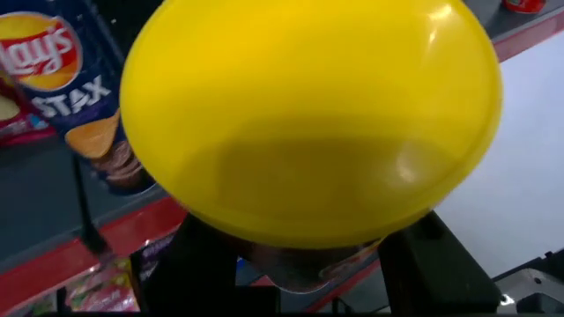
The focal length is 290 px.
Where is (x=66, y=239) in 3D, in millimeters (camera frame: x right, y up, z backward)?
(-207, -71, -272)

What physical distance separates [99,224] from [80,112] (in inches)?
4.93

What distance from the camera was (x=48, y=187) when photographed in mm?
311

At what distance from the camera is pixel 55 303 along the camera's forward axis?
1.991 ft

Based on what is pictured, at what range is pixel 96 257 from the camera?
281mm

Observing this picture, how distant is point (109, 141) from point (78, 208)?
4.27 inches

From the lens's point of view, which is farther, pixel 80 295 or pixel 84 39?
pixel 80 295

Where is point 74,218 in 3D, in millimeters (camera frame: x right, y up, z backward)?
(-209, -54, -286)

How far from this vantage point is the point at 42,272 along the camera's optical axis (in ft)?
0.87

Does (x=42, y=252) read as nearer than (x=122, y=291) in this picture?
Yes

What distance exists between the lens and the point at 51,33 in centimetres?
17.0

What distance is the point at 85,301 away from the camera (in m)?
0.58

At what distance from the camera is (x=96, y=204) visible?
292 millimetres

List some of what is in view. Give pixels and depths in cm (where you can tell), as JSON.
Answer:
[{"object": "blue can", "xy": [84, 97], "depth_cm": 20.2}, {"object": "chip can", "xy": [308, 122]}]

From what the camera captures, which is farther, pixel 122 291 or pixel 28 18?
pixel 122 291

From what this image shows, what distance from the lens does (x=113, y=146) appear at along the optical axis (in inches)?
9.51

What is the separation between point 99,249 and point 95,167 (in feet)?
0.28

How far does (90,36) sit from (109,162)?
0.10 m
